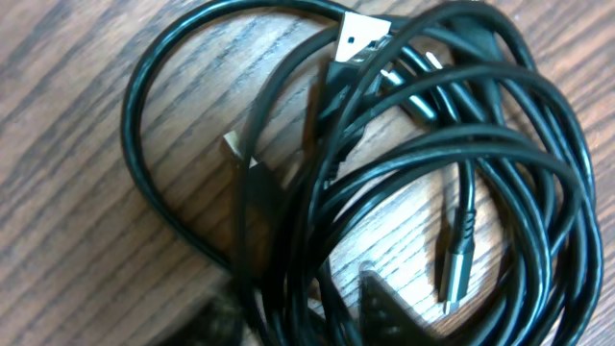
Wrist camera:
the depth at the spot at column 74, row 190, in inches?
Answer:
approximately 4.0 inches
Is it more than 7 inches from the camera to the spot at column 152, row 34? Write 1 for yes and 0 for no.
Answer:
0
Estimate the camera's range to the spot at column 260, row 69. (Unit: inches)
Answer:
approximately 4.1 inches
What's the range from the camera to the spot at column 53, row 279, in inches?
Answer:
approximately 4.2 inches
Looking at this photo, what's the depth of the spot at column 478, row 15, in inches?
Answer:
approximately 3.7 inches
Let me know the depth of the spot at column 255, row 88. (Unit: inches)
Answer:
approximately 4.2 inches
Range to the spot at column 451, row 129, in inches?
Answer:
approximately 3.7 inches
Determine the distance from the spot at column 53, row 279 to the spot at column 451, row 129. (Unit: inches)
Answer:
approximately 5.5 inches
